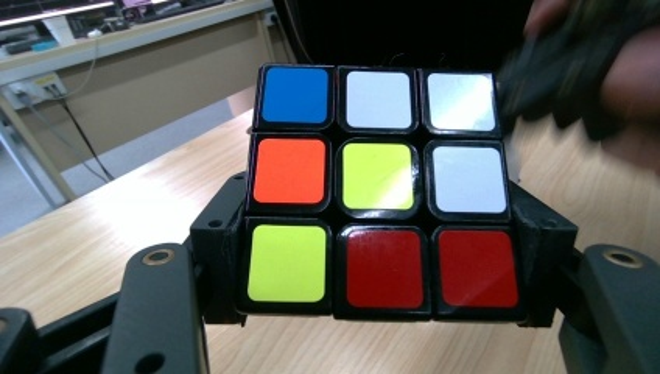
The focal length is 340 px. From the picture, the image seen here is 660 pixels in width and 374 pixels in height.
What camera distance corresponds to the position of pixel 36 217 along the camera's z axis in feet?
5.718

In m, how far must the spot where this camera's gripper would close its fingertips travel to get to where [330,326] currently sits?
0.137

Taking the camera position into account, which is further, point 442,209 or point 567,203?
point 567,203

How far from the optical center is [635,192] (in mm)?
268

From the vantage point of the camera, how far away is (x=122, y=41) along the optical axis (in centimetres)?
133.8

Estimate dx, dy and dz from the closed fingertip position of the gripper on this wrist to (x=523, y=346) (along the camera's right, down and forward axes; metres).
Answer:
(0.098, 0.087, 0.074)

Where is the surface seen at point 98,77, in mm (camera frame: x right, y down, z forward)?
(-907, -432, 1316)

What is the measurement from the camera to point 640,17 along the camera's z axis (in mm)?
148

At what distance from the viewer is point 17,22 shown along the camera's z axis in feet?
4.518

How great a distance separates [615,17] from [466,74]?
0.436ft

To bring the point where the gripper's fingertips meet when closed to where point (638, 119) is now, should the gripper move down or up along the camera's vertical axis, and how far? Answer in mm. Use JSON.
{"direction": "up", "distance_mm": 30}

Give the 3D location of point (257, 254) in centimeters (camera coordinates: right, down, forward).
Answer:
(-1.6, 1.5, 7.7)

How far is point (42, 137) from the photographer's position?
124.3 cm

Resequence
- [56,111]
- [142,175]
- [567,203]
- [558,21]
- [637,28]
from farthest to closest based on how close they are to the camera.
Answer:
1. [56,111]
2. [142,175]
3. [567,203]
4. [558,21]
5. [637,28]

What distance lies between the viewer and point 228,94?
178.0cm

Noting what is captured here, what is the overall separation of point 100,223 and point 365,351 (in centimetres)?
31.7

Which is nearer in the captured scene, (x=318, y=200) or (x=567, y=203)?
(x=318, y=200)

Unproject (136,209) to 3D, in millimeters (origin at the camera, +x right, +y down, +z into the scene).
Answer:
(-214, 25, 372)

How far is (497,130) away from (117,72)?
1.626m

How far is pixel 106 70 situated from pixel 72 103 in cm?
18.1

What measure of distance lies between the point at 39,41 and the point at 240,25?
83.3 centimetres

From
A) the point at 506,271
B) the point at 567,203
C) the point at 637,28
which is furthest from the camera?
the point at 567,203

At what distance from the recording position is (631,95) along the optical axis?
0.134 metres

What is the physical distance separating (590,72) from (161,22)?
1.671 m

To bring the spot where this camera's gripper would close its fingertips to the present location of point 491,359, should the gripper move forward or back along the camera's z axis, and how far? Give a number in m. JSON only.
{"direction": "forward", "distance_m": 0.072}

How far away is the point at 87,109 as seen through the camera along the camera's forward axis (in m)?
1.318

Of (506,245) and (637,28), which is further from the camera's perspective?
(637,28)
